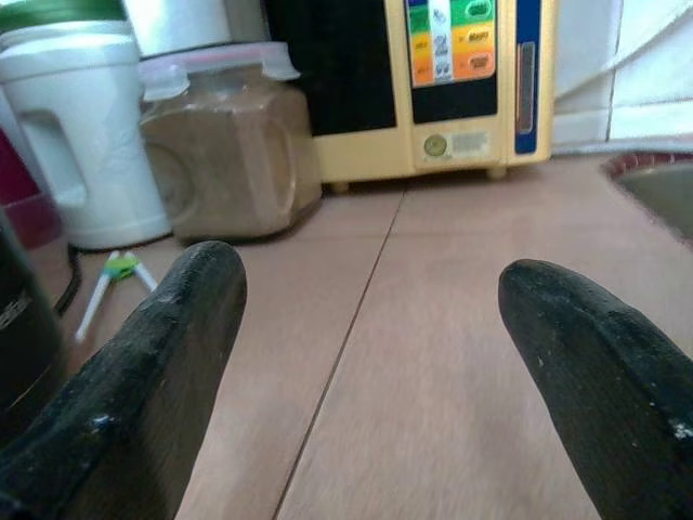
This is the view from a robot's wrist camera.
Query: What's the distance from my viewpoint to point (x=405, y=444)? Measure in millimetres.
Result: ~156 millimetres
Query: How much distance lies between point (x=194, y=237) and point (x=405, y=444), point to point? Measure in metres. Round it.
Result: ~0.27 metres
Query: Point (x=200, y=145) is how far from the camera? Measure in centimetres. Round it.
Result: ~32 centimetres
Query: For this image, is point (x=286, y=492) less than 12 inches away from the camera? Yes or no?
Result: Yes
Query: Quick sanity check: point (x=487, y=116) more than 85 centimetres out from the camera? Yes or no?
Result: No
